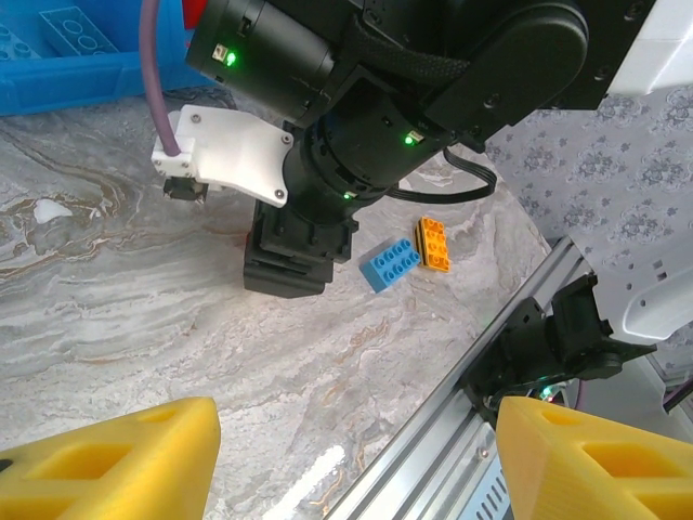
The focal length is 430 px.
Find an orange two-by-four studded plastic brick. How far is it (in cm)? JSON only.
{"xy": [431, 246], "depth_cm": 47.3}
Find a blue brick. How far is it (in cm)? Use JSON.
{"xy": [397, 259], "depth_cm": 43.8}
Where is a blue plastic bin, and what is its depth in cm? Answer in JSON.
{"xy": [44, 75], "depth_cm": 27.6}
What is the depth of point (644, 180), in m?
0.620
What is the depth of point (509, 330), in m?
0.491
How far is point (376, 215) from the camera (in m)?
0.476
